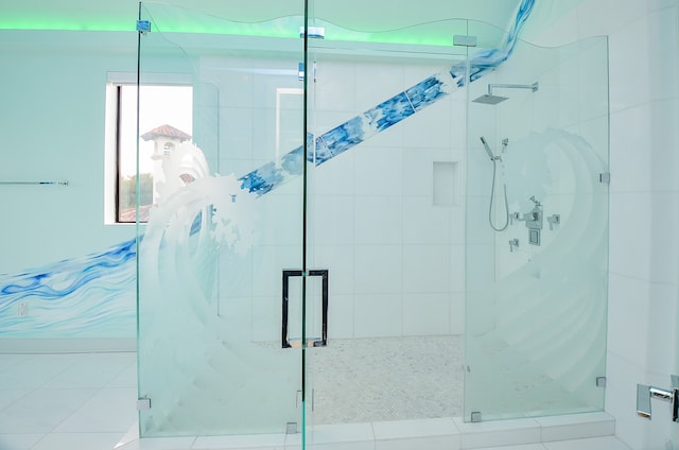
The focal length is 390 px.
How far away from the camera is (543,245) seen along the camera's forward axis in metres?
1.94

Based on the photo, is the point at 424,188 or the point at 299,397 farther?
the point at 424,188

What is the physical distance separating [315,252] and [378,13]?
1742 mm

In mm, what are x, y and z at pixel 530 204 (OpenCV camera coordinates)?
(964, -104, 1952)

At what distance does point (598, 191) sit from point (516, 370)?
93cm

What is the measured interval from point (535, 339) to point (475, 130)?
3.44 ft

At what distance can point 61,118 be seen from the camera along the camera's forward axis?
280cm

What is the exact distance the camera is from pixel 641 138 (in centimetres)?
157

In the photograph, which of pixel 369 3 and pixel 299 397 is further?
pixel 369 3

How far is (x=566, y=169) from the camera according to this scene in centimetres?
189

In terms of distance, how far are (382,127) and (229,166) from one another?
5.28 feet

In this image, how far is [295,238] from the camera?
154 centimetres

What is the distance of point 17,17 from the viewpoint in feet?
8.70

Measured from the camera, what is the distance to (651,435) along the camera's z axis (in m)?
1.54

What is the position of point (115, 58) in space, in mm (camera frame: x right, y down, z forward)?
(-1634, -1209, 2824)

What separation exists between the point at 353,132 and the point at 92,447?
2360 mm

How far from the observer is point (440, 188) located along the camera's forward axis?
3.04 metres

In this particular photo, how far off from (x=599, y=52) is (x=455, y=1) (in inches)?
47.6

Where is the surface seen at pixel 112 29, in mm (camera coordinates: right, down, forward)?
(-1581, -1366, 2707)

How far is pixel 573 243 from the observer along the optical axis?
1.87 metres

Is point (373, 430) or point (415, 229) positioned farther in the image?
point (415, 229)
